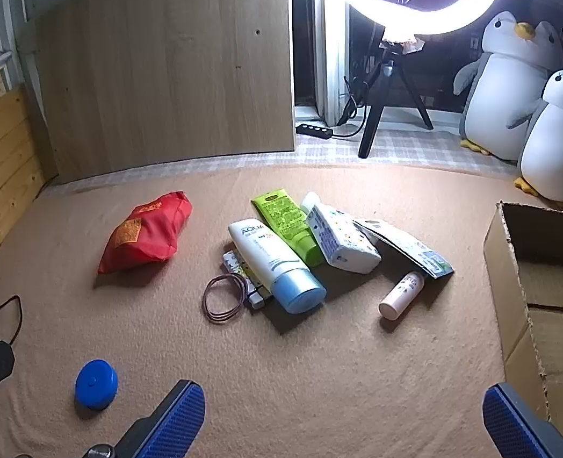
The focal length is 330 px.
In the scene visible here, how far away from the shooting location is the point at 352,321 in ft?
0.925

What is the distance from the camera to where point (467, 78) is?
1.567 feet

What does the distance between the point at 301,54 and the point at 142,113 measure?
0.307 m

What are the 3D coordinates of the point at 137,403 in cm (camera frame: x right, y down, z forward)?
(-13.8, 14.7, 24.9)

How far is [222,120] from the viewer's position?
539 millimetres

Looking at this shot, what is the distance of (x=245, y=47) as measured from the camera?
469mm

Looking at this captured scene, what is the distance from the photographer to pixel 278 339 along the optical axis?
0.280m

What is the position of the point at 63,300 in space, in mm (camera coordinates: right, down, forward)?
(-295, 76, 365)

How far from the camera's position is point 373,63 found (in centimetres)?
49.3

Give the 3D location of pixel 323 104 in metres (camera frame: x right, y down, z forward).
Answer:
(0.071, -0.241, 0.602)

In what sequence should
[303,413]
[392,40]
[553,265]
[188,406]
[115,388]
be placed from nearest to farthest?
1. [188,406]
2. [303,413]
3. [115,388]
4. [553,265]
5. [392,40]

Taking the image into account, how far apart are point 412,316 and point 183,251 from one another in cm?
26.9

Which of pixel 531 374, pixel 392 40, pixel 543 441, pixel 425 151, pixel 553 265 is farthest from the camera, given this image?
pixel 425 151

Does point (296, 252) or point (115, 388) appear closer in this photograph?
point (115, 388)

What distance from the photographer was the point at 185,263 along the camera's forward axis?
37.4 cm

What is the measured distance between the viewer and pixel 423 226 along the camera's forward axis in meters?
0.365

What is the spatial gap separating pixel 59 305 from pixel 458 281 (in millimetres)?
481

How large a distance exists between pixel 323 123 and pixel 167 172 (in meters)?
0.303

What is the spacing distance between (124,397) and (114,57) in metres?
0.557

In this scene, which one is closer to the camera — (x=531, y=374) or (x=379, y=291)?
(x=531, y=374)

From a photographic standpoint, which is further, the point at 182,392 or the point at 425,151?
the point at 425,151

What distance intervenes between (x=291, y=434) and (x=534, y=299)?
26.8 centimetres

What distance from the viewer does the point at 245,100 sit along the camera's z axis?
51.5 centimetres
